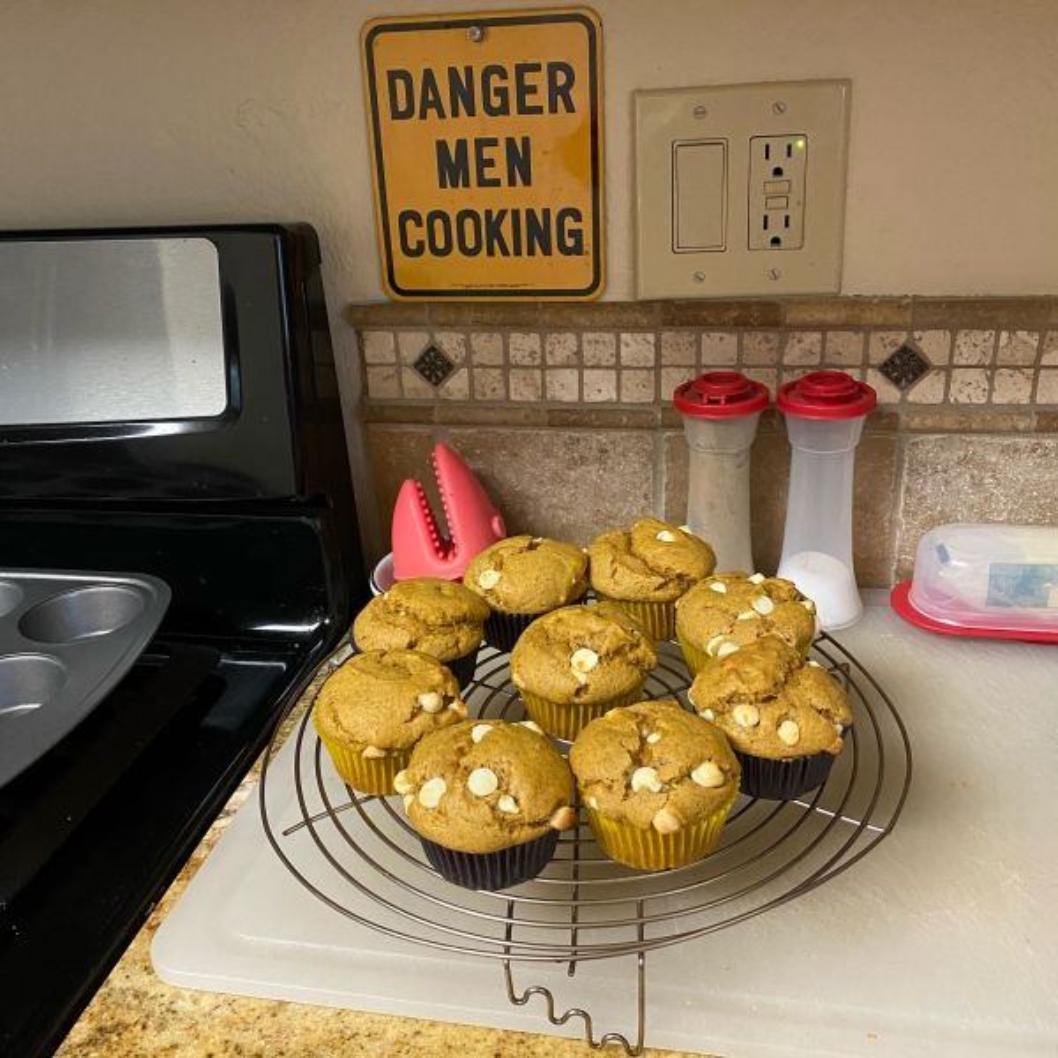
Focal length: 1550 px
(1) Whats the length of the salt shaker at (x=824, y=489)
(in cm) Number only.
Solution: 14.9
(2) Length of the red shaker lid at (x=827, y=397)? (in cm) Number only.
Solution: 5.5
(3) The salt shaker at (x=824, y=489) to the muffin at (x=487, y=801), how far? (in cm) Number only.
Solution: 31.7
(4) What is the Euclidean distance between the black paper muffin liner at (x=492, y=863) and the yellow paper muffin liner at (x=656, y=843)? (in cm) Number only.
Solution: 7.5
